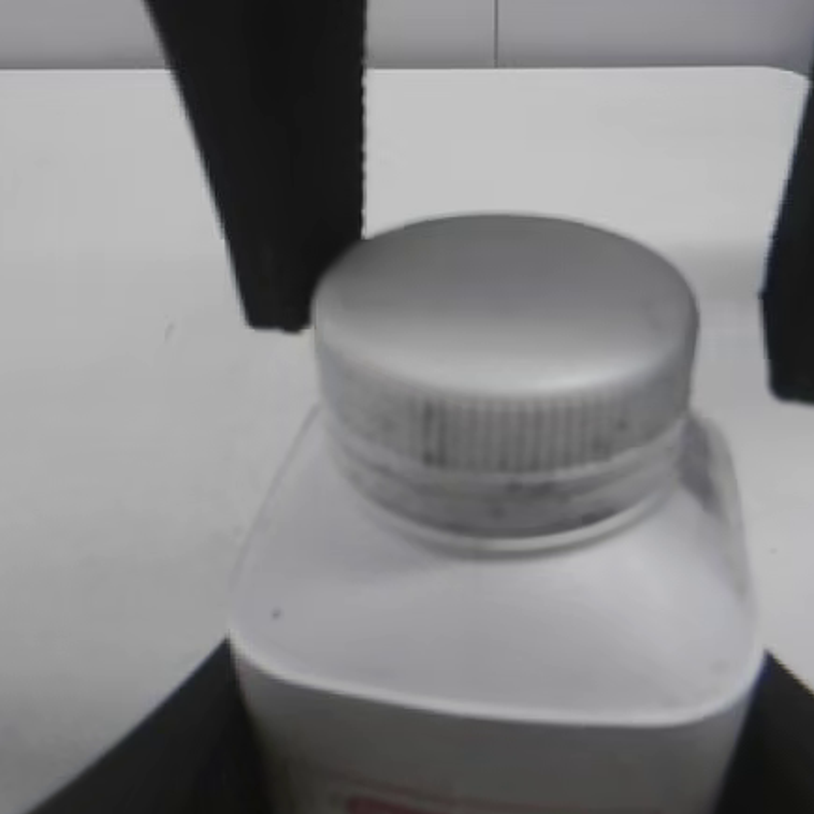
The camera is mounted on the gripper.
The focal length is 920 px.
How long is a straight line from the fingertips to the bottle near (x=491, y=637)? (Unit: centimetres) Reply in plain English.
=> The Euclidean distance from the gripper fingertips to the bottle near (x=491, y=637) is 4.1 cm.
